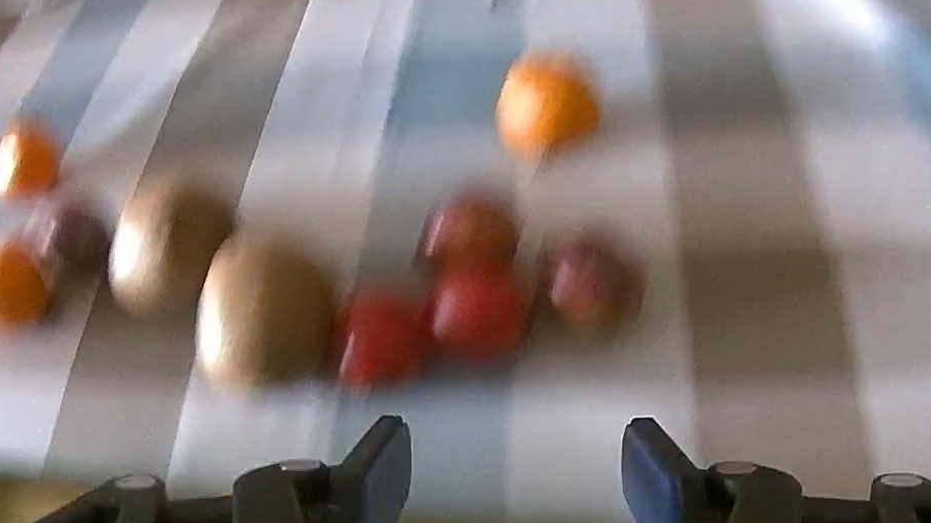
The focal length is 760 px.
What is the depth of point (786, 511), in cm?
8.0
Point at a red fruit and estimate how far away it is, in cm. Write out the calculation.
Position in the image: (479, 304)
Edge pixels: (431, 308), (528, 317)
Size in pixels = sqrt((528 - 431)^2 + (317 - 308)^2) = 97 px
Physical size ≈ 3.3 cm
Distance = focal length * physical size / size in pixels = 760 * 3.3 / 97 = 25.9 cm
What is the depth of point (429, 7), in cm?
40.1
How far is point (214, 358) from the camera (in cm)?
24.9
